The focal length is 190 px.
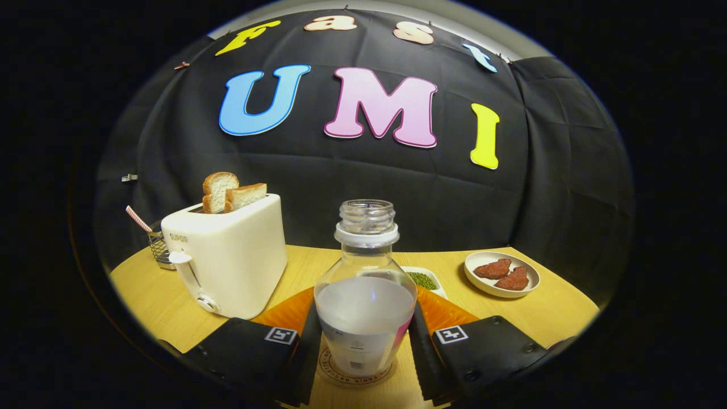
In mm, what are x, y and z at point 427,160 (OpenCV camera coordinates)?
(178, -177, 520)

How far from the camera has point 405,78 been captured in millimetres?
450

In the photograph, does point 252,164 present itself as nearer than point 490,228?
Yes

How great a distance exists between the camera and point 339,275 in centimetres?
9.9

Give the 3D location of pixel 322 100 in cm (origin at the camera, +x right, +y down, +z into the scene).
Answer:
(-12.8, -36.0, 42.6)

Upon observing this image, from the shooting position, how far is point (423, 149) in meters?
0.51

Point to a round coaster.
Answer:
(359, 381)

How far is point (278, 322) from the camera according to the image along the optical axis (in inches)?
3.08

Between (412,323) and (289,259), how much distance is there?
12.73 inches

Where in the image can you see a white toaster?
(230, 255)

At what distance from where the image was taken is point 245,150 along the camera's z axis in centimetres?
41.2

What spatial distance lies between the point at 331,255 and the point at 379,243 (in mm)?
326

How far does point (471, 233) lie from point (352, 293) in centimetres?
67.3

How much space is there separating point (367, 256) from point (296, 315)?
0.06 metres

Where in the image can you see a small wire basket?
(160, 250)

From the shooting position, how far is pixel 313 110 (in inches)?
16.85

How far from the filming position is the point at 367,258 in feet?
0.31

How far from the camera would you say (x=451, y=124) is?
51.2 centimetres

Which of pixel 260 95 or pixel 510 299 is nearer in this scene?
pixel 510 299

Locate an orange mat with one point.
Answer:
(448, 312)

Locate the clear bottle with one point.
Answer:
[364, 289]

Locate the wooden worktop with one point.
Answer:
(545, 309)

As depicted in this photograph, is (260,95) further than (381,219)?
Yes
